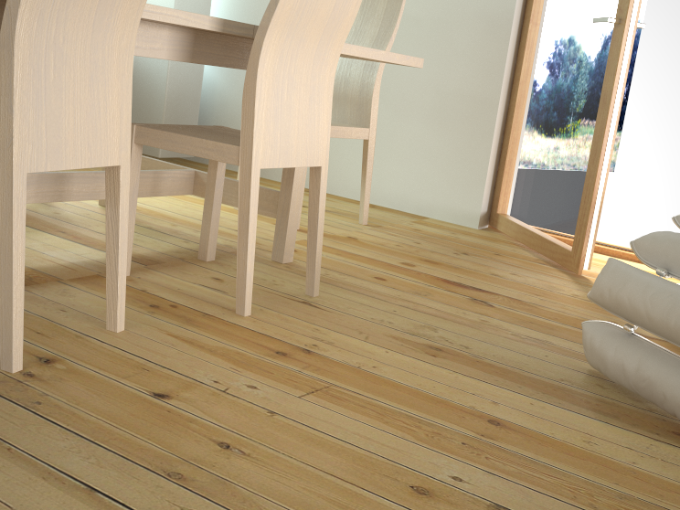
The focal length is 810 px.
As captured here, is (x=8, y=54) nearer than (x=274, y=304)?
Yes

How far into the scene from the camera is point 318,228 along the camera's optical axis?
238cm

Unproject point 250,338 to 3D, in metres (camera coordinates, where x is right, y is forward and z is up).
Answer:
(-0.22, 2.00, -0.20)

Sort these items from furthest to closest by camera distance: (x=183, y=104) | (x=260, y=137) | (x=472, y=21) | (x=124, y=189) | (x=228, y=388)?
(x=183, y=104), (x=472, y=21), (x=260, y=137), (x=124, y=189), (x=228, y=388)

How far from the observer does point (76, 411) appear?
4.92ft

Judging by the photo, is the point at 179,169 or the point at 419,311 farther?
the point at 179,169

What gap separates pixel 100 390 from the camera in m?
1.60

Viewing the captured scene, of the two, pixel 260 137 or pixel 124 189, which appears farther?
pixel 260 137

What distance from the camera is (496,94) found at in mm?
3833

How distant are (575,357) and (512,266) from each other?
107cm

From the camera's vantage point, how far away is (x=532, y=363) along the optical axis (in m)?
2.10

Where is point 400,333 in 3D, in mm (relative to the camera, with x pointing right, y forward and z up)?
(165, 2195, -210)

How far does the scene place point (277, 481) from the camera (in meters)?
1.35

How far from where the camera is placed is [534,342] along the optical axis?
2274mm

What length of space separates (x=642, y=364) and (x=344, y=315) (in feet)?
2.66

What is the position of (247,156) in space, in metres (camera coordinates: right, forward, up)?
(-0.24, 2.08, 0.25)

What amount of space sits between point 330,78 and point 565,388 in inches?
42.1

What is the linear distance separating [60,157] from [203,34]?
0.73 meters

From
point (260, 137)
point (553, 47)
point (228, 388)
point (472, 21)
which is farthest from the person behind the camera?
point (472, 21)

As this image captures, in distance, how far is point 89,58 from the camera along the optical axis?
66.4 inches

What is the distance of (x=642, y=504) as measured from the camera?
1427 mm

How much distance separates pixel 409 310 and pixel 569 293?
2.59ft

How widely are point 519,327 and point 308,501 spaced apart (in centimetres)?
125
